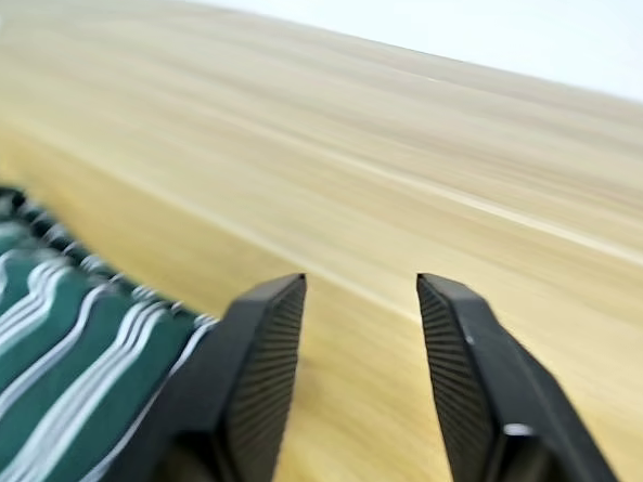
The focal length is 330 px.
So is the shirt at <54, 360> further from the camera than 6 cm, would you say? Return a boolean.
true
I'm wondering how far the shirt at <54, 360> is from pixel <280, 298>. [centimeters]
~12 cm
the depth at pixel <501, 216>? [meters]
~0.25 m
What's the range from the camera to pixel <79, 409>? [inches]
~5 in
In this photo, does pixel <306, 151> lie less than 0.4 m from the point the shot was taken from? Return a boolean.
true
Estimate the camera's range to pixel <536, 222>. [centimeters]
~24 cm
